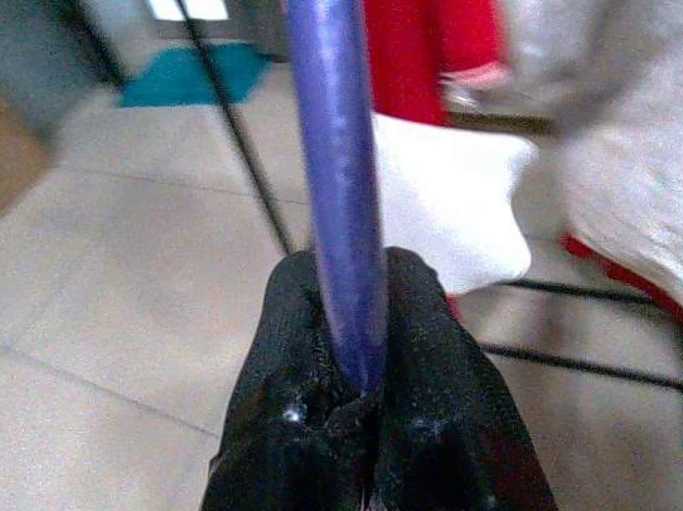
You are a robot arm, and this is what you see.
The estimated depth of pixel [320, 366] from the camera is 6.2 cm.
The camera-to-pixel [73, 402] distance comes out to 93.7 cm.
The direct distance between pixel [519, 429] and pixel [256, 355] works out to 3.4 cm.
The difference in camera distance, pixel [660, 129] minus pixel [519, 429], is 33.8 cm.
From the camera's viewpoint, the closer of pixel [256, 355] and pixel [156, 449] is pixel [256, 355].
